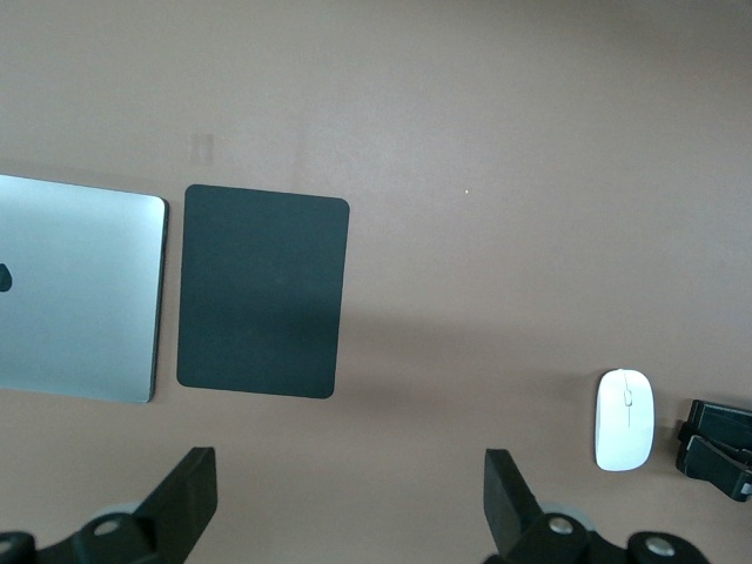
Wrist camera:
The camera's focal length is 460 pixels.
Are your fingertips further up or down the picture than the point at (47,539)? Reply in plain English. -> In the picture, the fingertips appear further up.
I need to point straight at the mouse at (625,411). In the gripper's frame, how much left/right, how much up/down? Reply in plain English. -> The alignment correction needed for the mouse at (625,411) in the tool frame is 10.4 inches right and 3.7 inches down.
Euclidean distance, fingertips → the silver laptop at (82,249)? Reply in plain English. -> Distance from the fingertips to the silver laptop: 15.9 inches.
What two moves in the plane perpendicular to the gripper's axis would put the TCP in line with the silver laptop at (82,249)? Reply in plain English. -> To line the gripper up with the silver laptop at (82,249) in its own frame, it should move 11.0 inches left and 2.9 inches up.
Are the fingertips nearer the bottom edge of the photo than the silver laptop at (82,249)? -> Yes.
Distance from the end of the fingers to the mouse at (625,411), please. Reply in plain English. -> The Euclidean distance from the gripper fingertips to the mouse at (625,411) is 16.1 inches.
